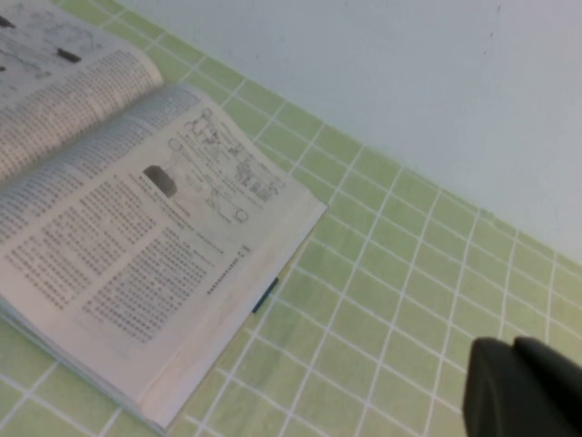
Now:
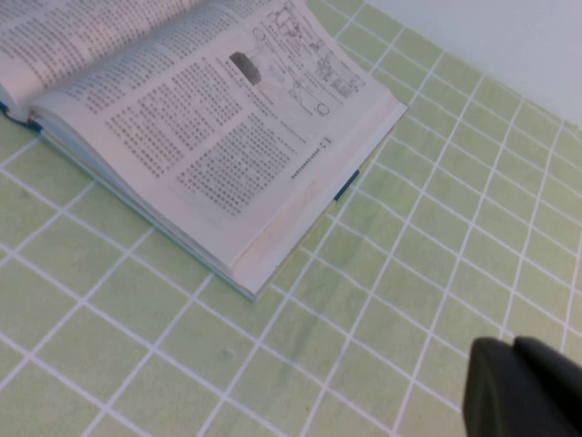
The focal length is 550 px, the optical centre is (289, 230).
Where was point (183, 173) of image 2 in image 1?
[89, 301]
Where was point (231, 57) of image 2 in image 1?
[145, 172]
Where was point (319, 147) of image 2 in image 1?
[237, 257]
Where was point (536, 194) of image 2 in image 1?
[454, 289]
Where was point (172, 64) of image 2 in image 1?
[80, 185]
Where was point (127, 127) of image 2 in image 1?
[29, 258]
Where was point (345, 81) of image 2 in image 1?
[264, 184]
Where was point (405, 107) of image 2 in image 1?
[324, 207]
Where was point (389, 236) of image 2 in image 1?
[309, 346]
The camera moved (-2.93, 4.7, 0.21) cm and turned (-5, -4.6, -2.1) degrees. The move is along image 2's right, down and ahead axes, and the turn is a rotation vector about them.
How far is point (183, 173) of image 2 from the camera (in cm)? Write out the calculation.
Match in image 1: (89, 301)
Lens distortion: small
Corrected for the turn = (89, 301) rotated by (5, 4.6, 2.1) degrees = (137, 245)
Parallax in y = 245 − 173 = 72 px
Pixels from centre = 245 − 230 = 15 px
Depth = (focal length × move down − pixels from centre × move ahead) ÷ parallax = (550 × 4.7 − 15 × 0.21) ÷ 72 = (2585 − 3.15) ÷ 72 = 2581.85 ÷ 72 = 35.9 cm
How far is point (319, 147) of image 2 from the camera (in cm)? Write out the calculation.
Match in image 1: (237, 257)
Lens distortion: small
Corrected for the turn = (237, 257) rotated by (5, 4.6, 2.1) degrees = (281, 208)
Parallax in y = 208 − 147 = 61 px
Pixels from centre = 208 − 230 = -22 px
Depth = (focal length × move down − pixels from centre × move ahead) ÷ parallax = (550 × 4.7 − (-22) × 0.21) ÷ 61 = (2585 − (-4.62)) ÷ 61 = 2589.62 ÷ 61 = 42.5 cm
